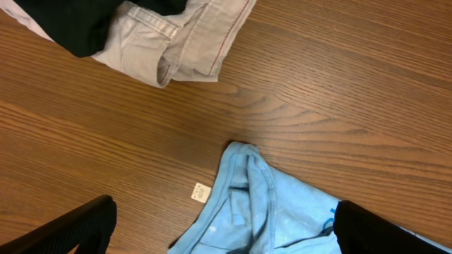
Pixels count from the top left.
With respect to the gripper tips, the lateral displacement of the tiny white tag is four centimetres left.
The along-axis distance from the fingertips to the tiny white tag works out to nineteen centimetres.
